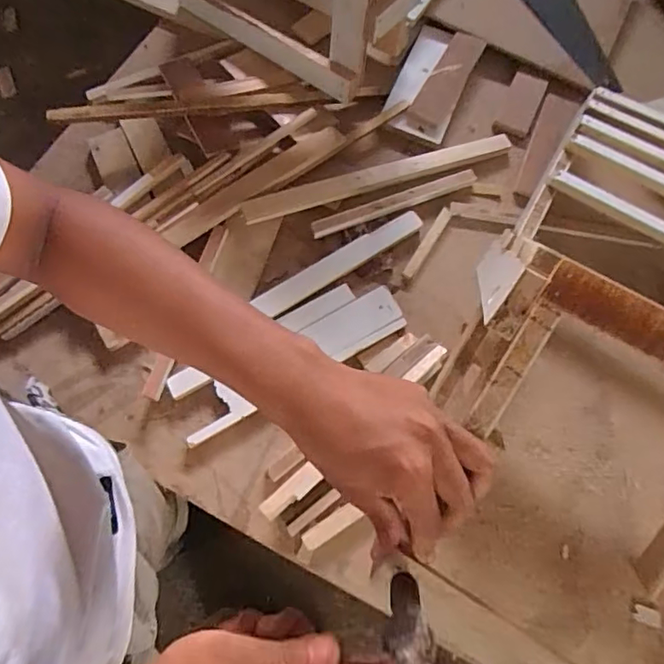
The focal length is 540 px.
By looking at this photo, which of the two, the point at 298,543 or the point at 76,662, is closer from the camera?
the point at 76,662

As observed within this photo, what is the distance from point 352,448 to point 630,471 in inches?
18.71

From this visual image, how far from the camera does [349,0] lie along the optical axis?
0.792 meters

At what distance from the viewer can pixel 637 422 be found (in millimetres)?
698

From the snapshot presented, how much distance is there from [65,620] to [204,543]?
91.5 cm

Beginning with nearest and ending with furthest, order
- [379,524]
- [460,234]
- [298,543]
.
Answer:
[379,524], [298,543], [460,234]

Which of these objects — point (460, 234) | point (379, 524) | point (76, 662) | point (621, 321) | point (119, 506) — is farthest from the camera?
point (460, 234)

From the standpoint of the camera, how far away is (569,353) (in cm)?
70.5

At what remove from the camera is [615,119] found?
2.275 feet

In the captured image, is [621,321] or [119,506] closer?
[621,321]

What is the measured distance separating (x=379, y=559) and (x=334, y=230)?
0.431m

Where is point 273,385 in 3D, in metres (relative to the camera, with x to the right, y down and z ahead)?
(-0.039, 0.032, 0.366)

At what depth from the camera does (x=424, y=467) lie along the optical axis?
340mm

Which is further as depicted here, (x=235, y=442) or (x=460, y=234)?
(x=460, y=234)

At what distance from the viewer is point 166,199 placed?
704mm

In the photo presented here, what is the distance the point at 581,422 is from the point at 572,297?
1.294 feet

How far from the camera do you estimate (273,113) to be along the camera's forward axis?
74.5 centimetres

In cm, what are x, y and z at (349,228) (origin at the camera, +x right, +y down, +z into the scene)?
(2.4, -14.7, 72.5)

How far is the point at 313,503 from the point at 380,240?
33.1 centimetres

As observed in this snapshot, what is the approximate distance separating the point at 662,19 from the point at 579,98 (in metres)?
0.230

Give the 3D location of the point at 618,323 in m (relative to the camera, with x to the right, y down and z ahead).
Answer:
(0.176, -0.009, 0.342)

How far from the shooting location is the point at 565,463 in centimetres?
67.7

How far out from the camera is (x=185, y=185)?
71.2cm
